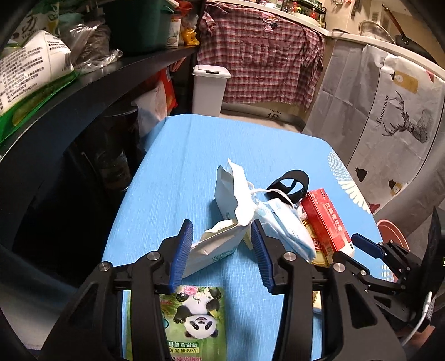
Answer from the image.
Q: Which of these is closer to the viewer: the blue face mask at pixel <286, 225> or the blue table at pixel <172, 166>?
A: blue face mask
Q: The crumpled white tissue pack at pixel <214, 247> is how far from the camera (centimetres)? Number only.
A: 11.5
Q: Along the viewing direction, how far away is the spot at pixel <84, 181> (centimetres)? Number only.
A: 27.2
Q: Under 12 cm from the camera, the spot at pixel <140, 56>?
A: No
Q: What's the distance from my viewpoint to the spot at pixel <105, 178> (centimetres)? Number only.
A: 32.9
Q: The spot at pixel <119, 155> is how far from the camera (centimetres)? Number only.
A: 32.3
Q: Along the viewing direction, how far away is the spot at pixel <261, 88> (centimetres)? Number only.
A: 98.9
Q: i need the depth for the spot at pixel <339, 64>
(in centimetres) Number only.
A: 63.4
